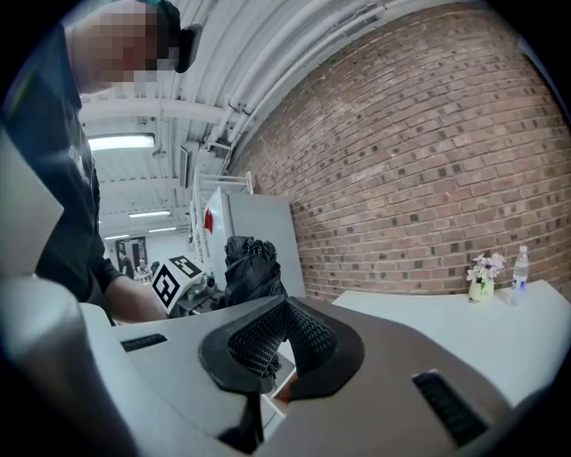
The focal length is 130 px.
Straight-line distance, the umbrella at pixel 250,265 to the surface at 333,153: 91.2 centimeters.
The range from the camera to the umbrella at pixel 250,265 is 17.6 centimeters.
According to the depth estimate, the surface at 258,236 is 84.0 centimeters from the camera.
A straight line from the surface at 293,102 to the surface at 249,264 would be 149.3 centimeters long.
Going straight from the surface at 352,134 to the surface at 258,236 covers 87.4 centimeters.
